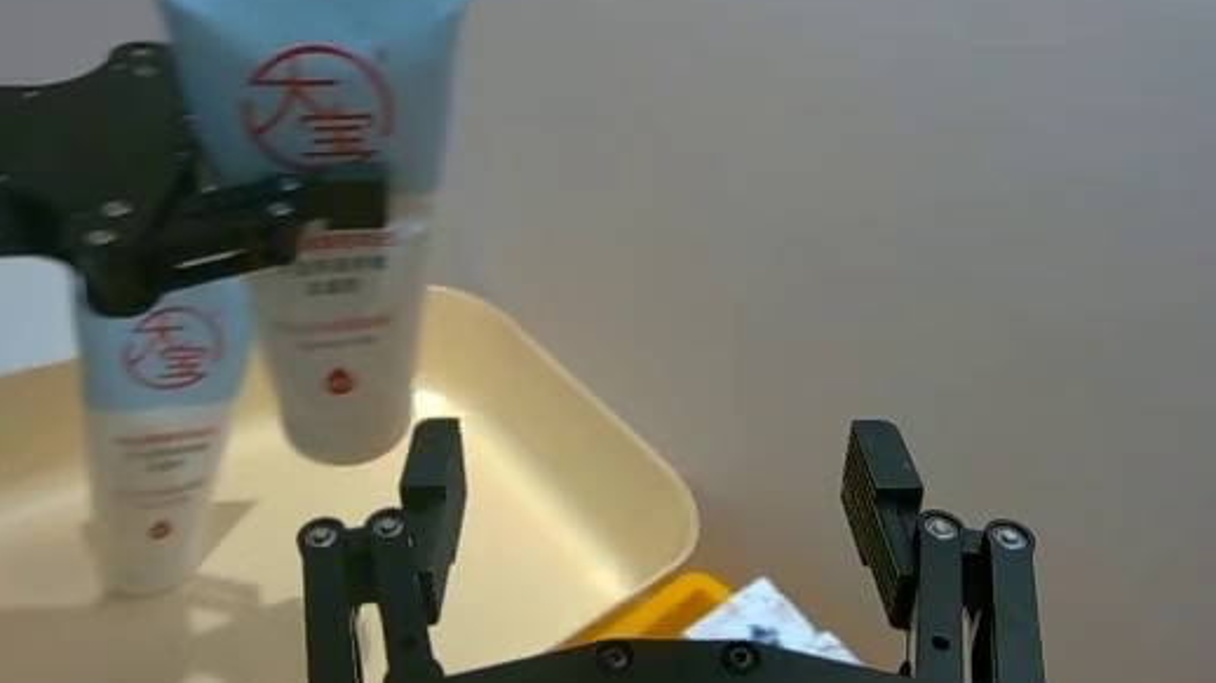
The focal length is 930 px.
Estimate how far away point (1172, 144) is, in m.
0.32
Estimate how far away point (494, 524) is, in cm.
54.4
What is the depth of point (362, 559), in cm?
14.4
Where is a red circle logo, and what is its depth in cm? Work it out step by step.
Location: (318, 111)
Edges: (242, 107), (393, 107)
Size in the image = 393 - 242 = 151 px
Real size ≈ 3.8 cm
Distance = focal length · real size / size in the image = 930 · 3.8 / 151 = 23.4 cm
